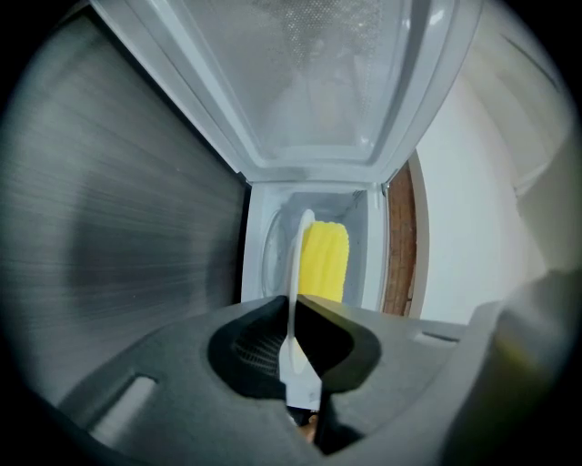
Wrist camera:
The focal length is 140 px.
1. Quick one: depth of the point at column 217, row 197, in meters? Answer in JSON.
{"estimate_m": 0.178}
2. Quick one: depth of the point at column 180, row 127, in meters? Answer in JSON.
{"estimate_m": 0.100}
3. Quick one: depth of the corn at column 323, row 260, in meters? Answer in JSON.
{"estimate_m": 0.139}
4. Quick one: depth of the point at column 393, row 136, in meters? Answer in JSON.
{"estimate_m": 0.107}
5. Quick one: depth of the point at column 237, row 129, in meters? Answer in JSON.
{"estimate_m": 0.123}
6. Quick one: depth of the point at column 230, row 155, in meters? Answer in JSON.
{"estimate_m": 0.162}
